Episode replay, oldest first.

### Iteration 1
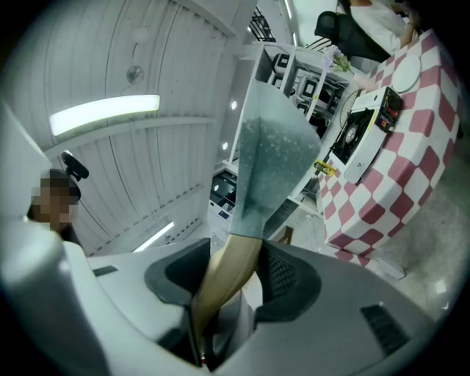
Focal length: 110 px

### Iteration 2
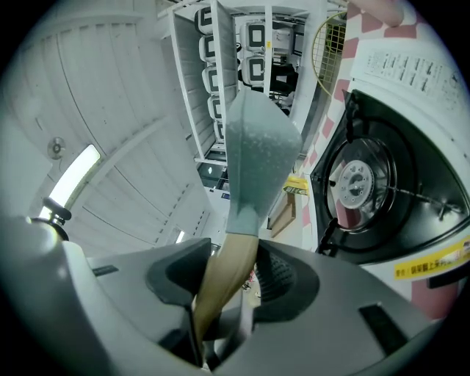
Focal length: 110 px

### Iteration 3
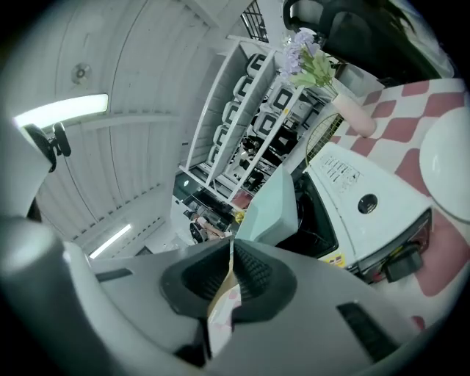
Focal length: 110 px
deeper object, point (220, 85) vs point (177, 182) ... point (177, 182)
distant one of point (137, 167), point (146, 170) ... point (146, 170)
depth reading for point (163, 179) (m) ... 2.72
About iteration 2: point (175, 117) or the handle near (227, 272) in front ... handle near (227, 272)
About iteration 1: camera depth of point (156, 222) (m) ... 2.17
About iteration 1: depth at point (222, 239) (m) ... 3.87
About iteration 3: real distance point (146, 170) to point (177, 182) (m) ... 3.81
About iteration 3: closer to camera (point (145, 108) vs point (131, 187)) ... point (145, 108)
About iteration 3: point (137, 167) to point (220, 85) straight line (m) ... 2.06
